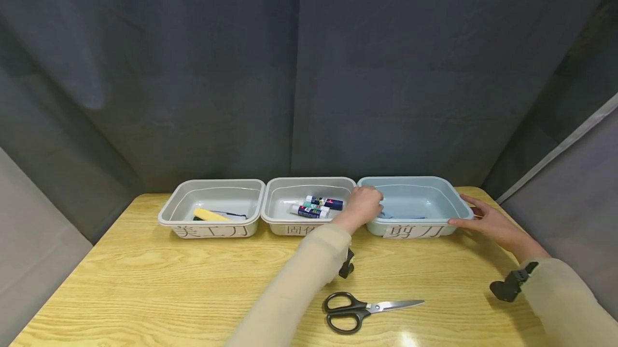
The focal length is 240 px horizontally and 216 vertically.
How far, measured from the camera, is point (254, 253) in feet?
1.692

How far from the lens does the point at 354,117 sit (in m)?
0.498

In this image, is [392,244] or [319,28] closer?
[319,28]

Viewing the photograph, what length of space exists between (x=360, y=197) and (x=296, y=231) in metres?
0.166

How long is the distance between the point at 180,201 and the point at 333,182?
15.22 inches

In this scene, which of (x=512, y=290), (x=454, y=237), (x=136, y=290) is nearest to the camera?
(x=512, y=290)

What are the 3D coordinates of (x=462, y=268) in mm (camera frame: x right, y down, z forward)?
(318, 210, 464)

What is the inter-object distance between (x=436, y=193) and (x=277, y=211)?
16.39 inches

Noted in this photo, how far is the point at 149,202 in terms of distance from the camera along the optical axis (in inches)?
26.51

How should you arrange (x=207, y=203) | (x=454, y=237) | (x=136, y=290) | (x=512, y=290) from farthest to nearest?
(x=207, y=203) → (x=454, y=237) → (x=136, y=290) → (x=512, y=290)

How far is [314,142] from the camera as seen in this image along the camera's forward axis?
0.538 meters

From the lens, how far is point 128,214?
2.088 feet

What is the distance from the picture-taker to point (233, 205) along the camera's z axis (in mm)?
628

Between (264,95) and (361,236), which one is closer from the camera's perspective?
(264,95)

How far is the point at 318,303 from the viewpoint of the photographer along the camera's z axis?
42.4cm

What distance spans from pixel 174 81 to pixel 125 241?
1.427 ft

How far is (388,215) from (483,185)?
1.009ft

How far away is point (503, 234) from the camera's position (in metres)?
0.413

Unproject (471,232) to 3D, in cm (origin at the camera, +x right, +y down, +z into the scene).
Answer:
(38.4, 14.9, 53.2)

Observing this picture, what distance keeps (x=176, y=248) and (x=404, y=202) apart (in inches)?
22.18

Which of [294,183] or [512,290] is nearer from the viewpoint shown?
[512,290]

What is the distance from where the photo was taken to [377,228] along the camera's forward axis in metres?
0.512

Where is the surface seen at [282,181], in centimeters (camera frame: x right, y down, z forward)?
(-4.7, 2.7, 61.3)
